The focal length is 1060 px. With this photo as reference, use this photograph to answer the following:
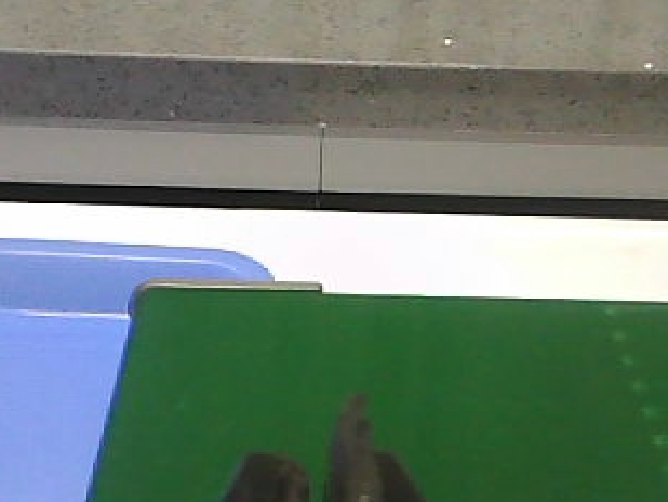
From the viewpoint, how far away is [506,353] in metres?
0.414

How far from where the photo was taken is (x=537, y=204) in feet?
2.067

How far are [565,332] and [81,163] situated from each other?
0.318 m

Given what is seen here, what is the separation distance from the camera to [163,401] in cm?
38.6

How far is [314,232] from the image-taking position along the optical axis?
0.608 meters

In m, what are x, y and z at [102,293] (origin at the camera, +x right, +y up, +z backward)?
(-0.116, -0.021, -0.530)

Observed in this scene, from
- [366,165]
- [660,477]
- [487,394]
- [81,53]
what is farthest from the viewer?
[366,165]

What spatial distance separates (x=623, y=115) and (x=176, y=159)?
0.254 meters

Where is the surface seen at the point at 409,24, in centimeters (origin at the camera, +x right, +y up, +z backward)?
(4.4, 13.3, -62.7)

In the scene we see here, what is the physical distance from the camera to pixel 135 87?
0.588 meters

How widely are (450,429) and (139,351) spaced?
0.123 meters

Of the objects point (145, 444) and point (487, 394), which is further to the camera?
point (487, 394)

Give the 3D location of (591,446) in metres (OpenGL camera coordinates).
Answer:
(0.090, -0.069, -0.371)

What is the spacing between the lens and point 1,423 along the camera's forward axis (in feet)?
1.522

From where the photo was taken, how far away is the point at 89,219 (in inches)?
24.23

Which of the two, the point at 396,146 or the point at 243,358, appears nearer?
the point at 243,358

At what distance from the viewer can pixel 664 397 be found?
396 mm

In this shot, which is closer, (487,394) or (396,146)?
(487,394)

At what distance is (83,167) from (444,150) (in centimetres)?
21.0

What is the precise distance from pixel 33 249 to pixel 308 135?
170 mm

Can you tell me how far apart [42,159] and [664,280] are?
357 mm

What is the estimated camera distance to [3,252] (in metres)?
0.524

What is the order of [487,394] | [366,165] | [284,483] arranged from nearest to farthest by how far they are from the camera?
[284,483], [487,394], [366,165]
